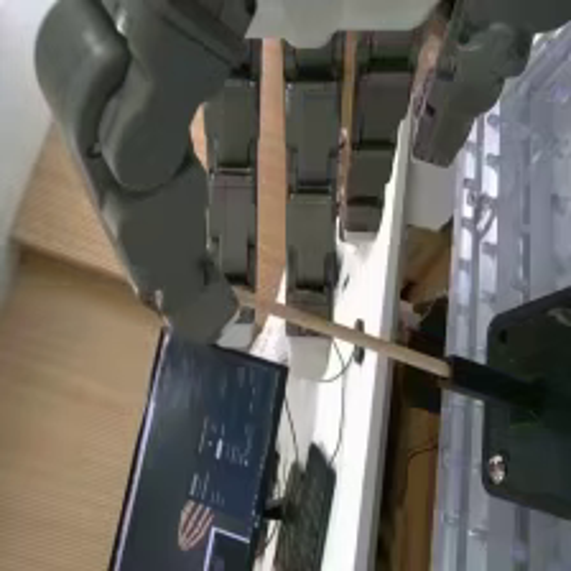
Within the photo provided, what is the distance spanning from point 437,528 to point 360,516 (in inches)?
11.78

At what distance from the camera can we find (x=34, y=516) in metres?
2.232

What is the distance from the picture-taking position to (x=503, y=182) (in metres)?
0.235

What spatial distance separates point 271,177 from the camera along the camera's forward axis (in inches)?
112.53

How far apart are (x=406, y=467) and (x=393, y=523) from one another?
209 mm

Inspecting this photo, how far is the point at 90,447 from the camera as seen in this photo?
7.724 ft

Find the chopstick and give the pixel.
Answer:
(370, 342)

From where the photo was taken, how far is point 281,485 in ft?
3.395

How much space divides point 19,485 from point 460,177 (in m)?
2.923

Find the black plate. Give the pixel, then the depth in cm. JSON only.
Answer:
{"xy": [544, 409], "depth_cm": 15.4}

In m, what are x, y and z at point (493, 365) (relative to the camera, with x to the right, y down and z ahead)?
(0.112, 0.034, 0.190)

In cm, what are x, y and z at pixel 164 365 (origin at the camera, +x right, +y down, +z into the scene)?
(-31.2, 15.4, 87.2)

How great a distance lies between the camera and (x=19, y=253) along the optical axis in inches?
97.39

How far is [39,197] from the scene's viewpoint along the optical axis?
7.785 ft

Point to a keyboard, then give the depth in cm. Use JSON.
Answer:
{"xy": [304, 511], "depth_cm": 71.3}

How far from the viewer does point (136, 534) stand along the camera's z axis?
0.814 meters

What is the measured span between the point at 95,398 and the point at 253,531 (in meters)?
2.052

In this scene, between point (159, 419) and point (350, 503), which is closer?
point (350, 503)

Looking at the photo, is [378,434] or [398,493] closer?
[378,434]

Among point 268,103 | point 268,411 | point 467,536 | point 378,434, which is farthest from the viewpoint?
point 268,103

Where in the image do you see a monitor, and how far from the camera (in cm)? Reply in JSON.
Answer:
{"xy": [197, 460], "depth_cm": 83.6}
